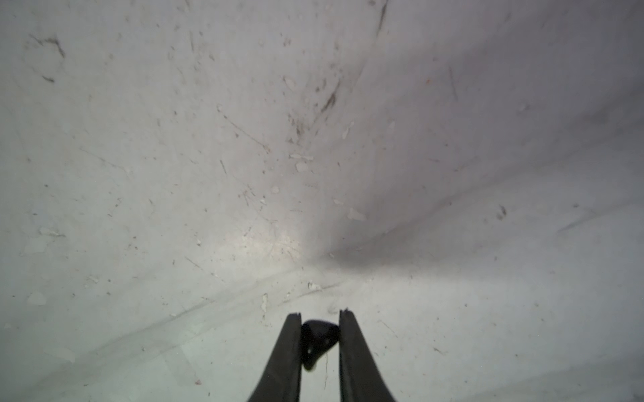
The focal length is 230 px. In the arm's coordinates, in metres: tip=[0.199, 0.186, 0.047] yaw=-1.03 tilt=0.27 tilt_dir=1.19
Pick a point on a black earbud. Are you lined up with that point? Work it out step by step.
Black earbud: at (319, 342)
Where the gripper would land: (315, 323)
Offset right in the image ≈ 0.002 m
Offset up in the image ≈ -0.004 m
Image right, in the arm's axes = (cos(yaw), sin(yaw)) = (cos(-1.03), sin(-1.03)) = (0.515, -0.857)
Image up, in the arm's axes = (-sin(yaw), cos(yaw)) = (0.857, 0.515)
Move = offset right · image right + offset up · image up = 0.002 · (0.515, -0.857) + (-0.004) · (0.857, 0.515) = (-0.002, -0.004) m
Goal = tip + move = (0.199, 0.186) + (-0.002, -0.004) = (0.197, 0.182) m
Length of the move = √((-0.002)² + (-0.004)²) = 0.004 m
Lined up (within 0.02 m)? 0.004 < 0.02, so yes
